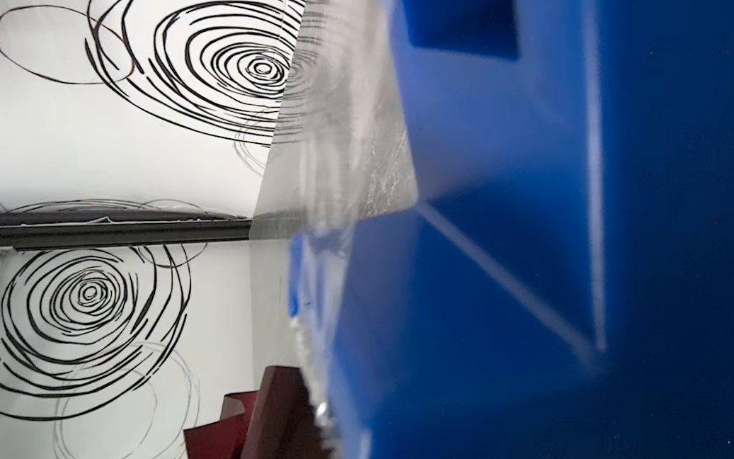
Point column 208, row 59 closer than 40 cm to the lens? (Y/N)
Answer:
N.
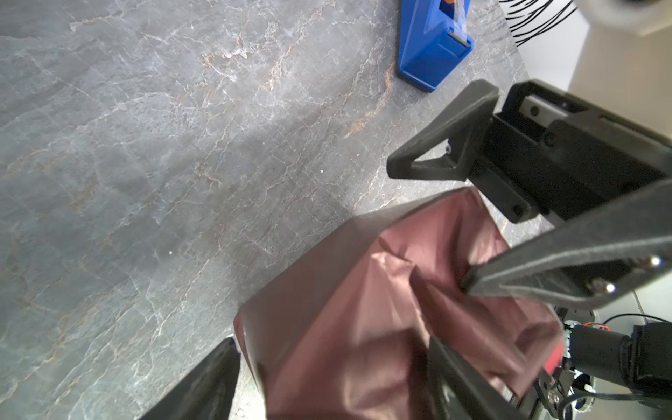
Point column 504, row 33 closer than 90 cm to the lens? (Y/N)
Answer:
Y.
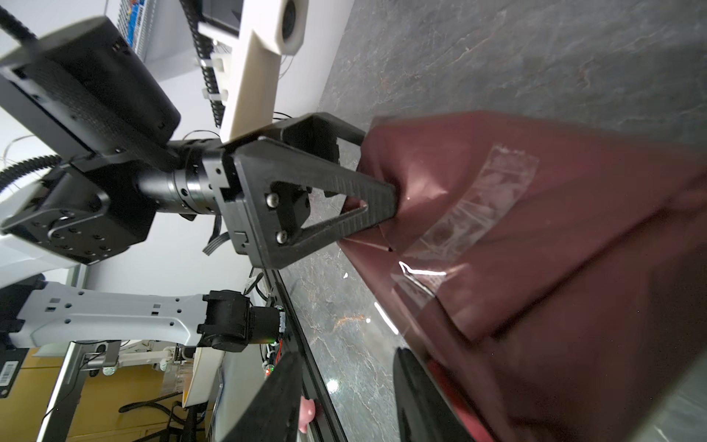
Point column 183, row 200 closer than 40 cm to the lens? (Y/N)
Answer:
Y.
